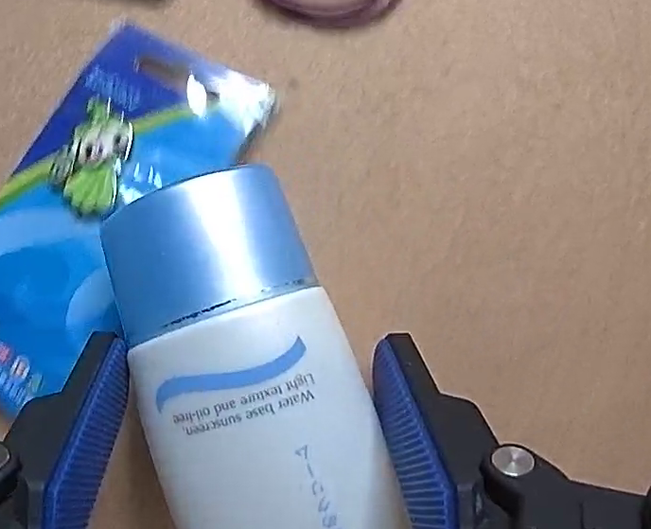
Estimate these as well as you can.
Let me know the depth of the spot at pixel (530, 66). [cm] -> 14
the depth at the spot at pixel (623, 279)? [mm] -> 132
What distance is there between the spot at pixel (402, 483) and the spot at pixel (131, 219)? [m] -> 0.08
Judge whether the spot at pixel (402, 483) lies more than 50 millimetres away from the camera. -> Yep.
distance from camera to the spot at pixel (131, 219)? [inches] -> 5
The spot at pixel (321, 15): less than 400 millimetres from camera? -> Yep.
